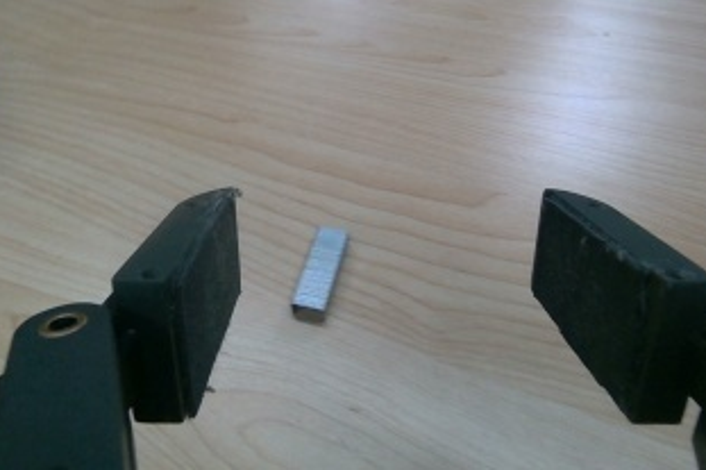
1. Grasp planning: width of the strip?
approximately 1.4 cm
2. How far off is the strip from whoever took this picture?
approximately 18.4 cm
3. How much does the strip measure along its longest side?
approximately 3.8 cm
